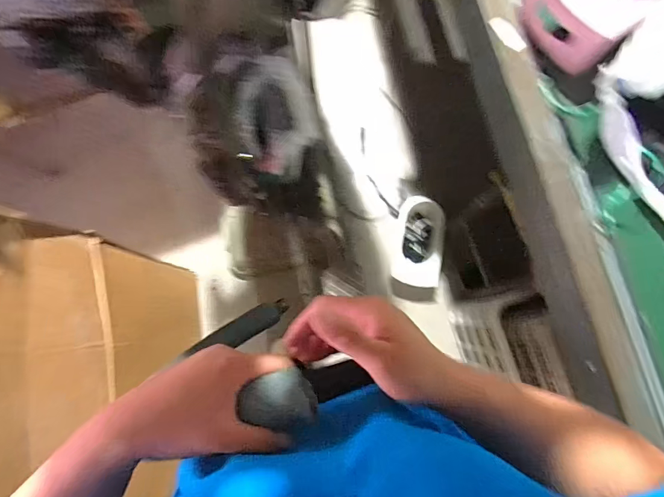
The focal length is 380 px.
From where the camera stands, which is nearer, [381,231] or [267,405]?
[267,405]

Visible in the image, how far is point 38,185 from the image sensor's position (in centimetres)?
140.0

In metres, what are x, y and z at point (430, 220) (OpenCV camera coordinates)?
(0.363, -0.103, 1.407)

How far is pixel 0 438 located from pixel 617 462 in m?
0.720

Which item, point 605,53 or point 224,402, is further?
point 605,53

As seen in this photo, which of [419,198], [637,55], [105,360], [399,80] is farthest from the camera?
[399,80]

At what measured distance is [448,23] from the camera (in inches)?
52.03

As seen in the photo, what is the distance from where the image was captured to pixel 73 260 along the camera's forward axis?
744 mm

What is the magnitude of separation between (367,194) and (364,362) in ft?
4.061

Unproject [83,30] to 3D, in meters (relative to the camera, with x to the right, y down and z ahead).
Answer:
(-0.157, -0.137, 0.241)

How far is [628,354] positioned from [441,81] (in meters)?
1.178

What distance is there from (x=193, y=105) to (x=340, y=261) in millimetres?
796

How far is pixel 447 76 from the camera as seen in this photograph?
1.400 m

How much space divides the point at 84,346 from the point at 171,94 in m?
0.598

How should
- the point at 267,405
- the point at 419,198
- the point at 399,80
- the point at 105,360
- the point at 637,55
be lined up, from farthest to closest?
the point at 399,80 > the point at 419,198 > the point at 105,360 > the point at 637,55 > the point at 267,405

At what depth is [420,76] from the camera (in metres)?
1.483

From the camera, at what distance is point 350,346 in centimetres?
27.0

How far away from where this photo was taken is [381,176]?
1.494m

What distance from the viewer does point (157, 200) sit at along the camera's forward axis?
1.527m

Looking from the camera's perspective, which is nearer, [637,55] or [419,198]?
[637,55]

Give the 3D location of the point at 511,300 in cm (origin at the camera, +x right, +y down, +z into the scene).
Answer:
(45.8, 13.3, 97.8)

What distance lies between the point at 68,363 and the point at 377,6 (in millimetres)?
1571

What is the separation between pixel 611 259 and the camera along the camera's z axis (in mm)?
554
